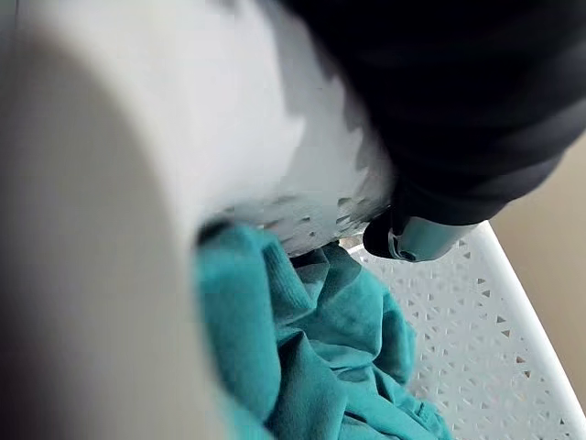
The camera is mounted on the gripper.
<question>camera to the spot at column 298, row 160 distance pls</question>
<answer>Depth: 5.2cm.</answer>
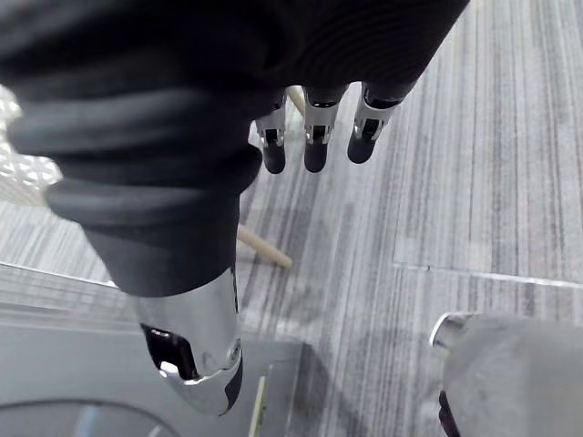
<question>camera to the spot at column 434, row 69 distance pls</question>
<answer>Depth: 64.5cm.</answer>
